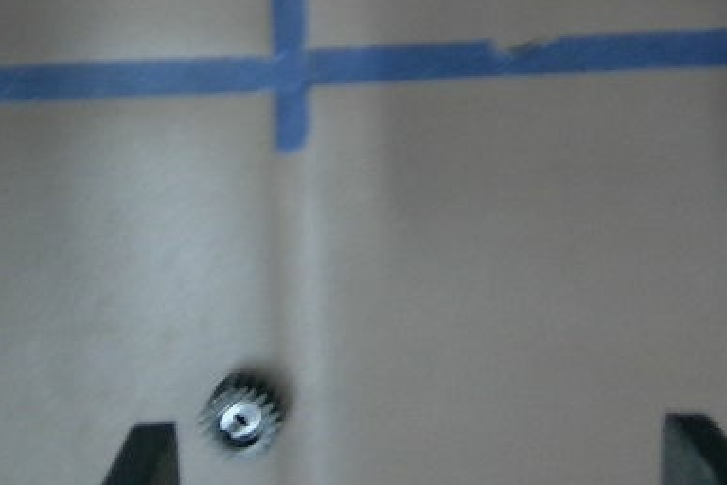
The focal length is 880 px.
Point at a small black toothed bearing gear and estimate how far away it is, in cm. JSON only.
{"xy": [243, 413], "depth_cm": 25.2}
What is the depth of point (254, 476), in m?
0.255
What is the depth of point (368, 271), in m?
0.246
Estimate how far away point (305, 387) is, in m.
0.251
